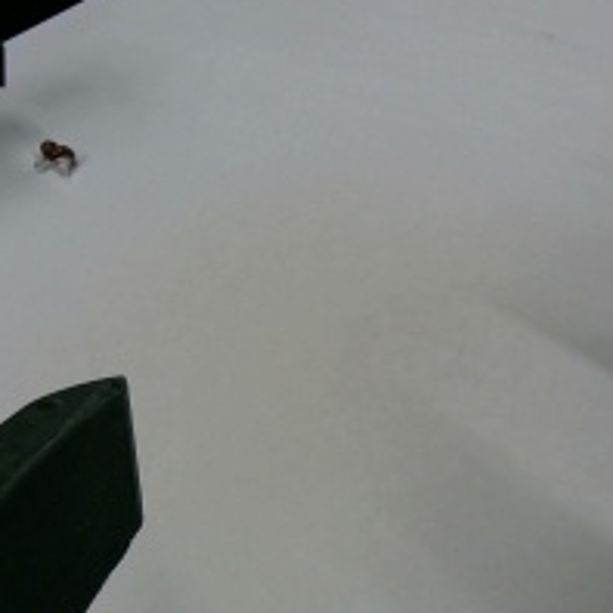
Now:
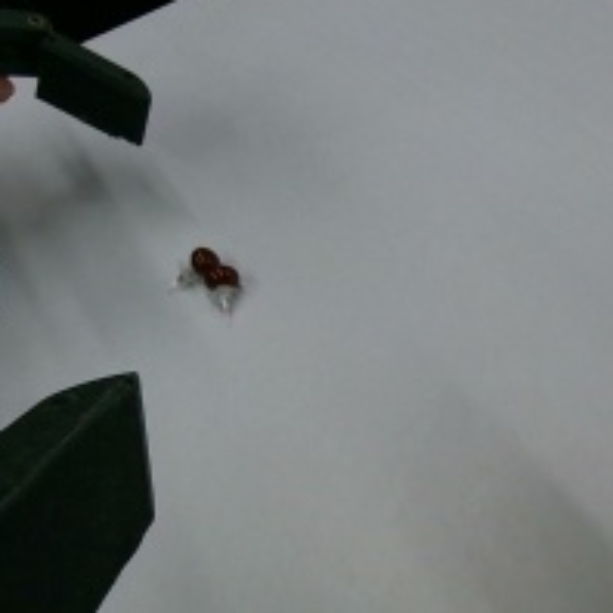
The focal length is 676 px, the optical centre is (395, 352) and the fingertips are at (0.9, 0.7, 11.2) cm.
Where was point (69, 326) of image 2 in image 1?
out of view
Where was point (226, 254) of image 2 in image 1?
[65, 142]
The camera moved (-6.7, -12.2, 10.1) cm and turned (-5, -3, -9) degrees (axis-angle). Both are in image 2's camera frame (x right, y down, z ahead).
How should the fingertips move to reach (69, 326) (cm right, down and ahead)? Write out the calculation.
Match in image 1: out of view, so can't triangulate
Estimated depth: about 22.9 cm
Right of the camera = (x - centre x) * depth / focal length = (69 - 395) * 22.9 / 676 = -11.0 cm
Down from the camera = (y - centre y) * depth / focal length = (326 - 352) * 22.9 / 676 = -0.9 cm
Offset = (right, down, depth) - fingertips = (-11.0, -0.9, 22.9) - (0.9, 0.7, 11.2) = (-11.9, -1.6, 11.7) cm
Would closing now pinch that exact spot? no
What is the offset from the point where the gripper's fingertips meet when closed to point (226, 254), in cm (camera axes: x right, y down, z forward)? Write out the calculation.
Match in image 1: (65, 142)
Lens distortion: small
With the camera's turn undone = (65, 142) rotated by (5, 3, 9) degrees = (139, 34)
Disparity in y = 34 - 254 = -220 px
Pixels from centre = 34 - 352 = -318 px
Depth = (focal length * move down - pixels from centre * move ahead) / disparity = (676 * (-12.2) - (-318) * 10.1) / (-220) = (-8247.2 - (-3211.8)) / (-220) = -5035.4 / (-220) = 22.9 cm
Right of the camera = (x - centre x) * depth / focal length = (226 - 395) * 22.9 / 676 = -5.7 cm
Down from the camera = (y - centre y) * depth / focal length = (254 - 352) * 22.9 / 676 = -3.3 cm
Offset = (right, down, depth) - fingertips = (-5.7, -3.3, 22.9) - (0.9, 0.7, 11.2) = (-6.6, -4.0, 11.7) cm
Would closing now pinch that exact spot? no
